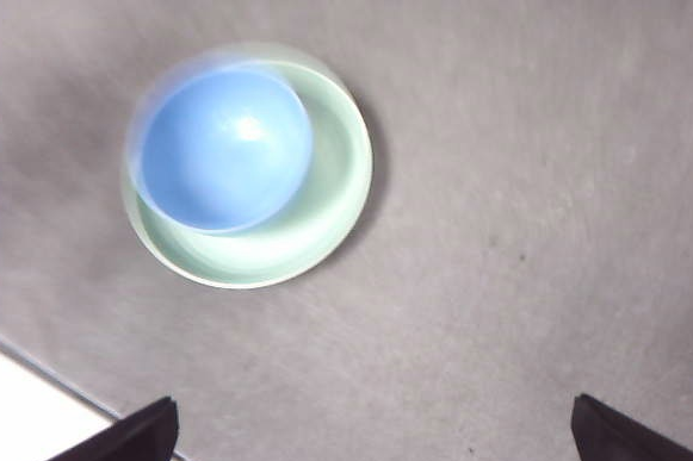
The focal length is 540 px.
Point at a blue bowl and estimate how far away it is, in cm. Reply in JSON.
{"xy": [220, 157], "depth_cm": 45.0}
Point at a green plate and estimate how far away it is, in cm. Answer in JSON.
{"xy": [271, 253], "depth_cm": 43.6}
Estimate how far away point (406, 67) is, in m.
0.47
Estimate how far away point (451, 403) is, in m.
0.39
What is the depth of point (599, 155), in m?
0.43
